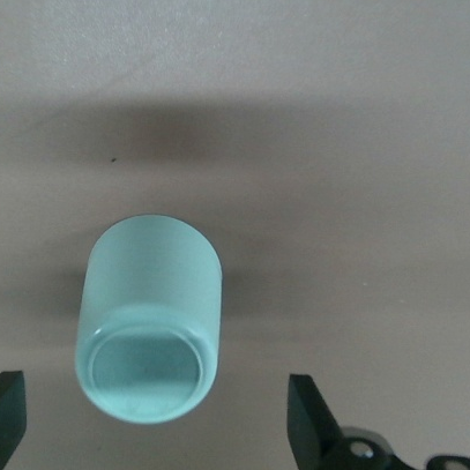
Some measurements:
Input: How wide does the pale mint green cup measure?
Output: ~5.9cm
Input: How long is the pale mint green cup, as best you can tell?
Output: ~10.3cm
